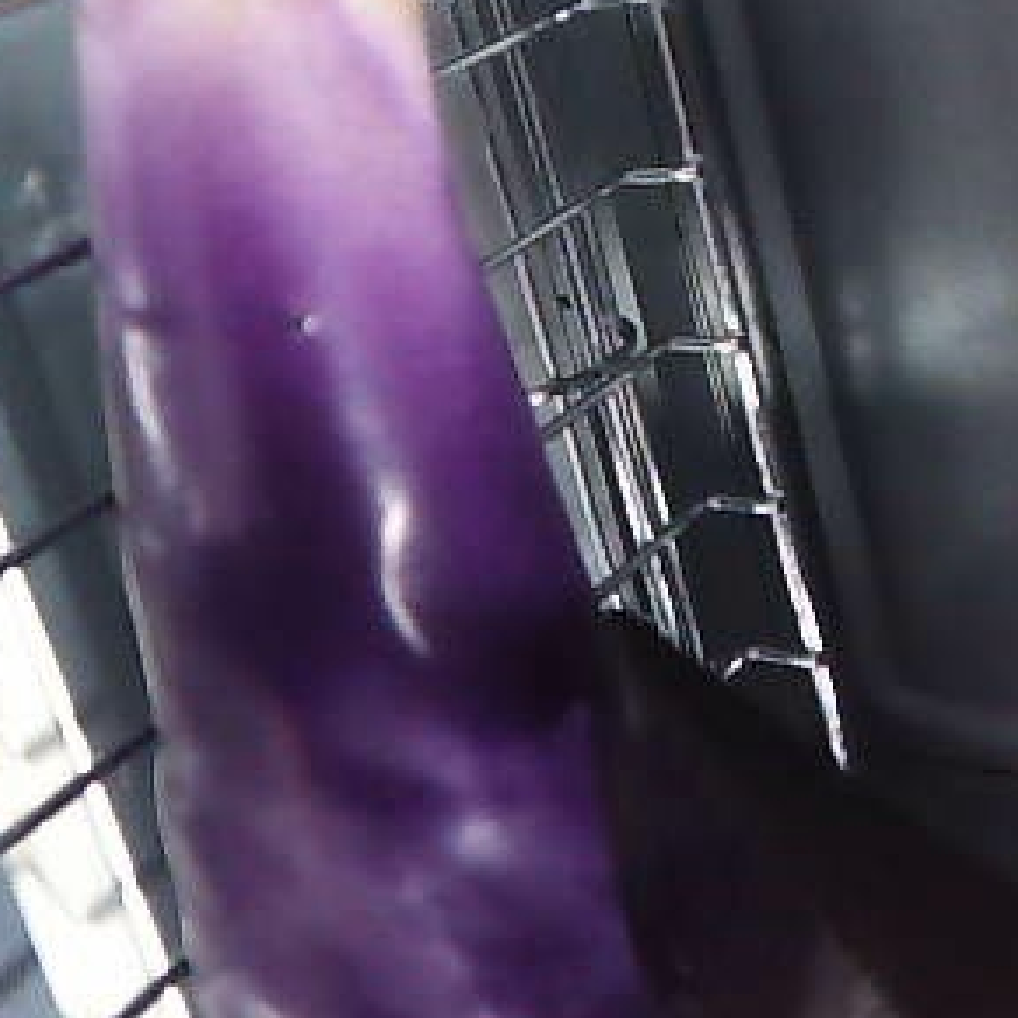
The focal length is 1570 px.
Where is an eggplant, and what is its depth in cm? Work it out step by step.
Pixel: (362, 592)
Edges: (113, 454), (516, 383)
Apparent span = sqrt((516 - 113)**2 + (454 - 383)**2) = 409 px
Actual span ~ 3.2 cm
Depth = focal length * actual span / apparent span = 1570 * 3.2 / 409 = 12.3 cm
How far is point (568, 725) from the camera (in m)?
0.114
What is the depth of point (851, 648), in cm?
26.3
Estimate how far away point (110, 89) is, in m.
0.122
